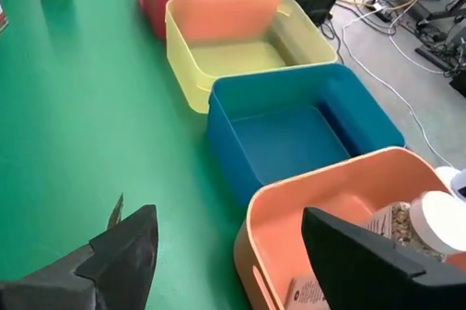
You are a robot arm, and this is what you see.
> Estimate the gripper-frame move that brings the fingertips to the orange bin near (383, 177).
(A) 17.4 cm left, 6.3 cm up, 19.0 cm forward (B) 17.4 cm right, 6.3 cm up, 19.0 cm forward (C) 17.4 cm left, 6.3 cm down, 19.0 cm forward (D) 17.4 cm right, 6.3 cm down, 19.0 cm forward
(D) 17.4 cm right, 6.3 cm down, 19.0 cm forward
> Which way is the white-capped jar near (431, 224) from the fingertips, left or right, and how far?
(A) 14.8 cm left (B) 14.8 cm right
(B) 14.8 cm right
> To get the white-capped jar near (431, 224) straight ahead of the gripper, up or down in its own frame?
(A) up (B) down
(B) down
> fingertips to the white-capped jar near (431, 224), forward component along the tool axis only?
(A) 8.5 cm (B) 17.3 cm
(A) 8.5 cm
